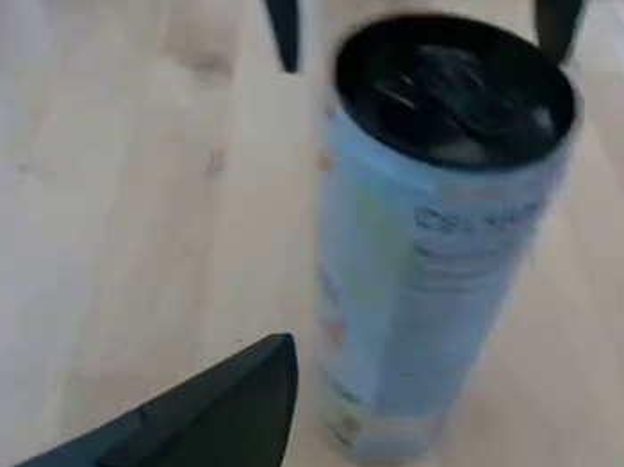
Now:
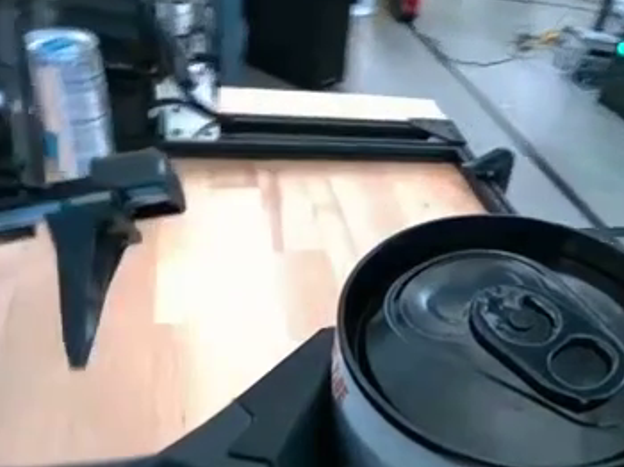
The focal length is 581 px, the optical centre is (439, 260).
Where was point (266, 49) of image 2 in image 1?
out of view
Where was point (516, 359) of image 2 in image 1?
moved
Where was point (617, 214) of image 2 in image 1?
out of view
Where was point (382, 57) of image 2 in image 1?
out of view
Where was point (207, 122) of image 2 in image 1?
out of view
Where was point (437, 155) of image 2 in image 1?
out of view
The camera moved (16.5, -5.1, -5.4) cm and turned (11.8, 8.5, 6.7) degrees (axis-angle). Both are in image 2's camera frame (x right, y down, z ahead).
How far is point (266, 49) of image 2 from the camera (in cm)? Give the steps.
Same point in image 1: out of view, so can't triangulate
Depth ≈ 252.6 cm
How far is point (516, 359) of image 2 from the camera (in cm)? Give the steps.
Same point in image 1: it moved, so can't triangulate
Depth ≈ 8.4 cm
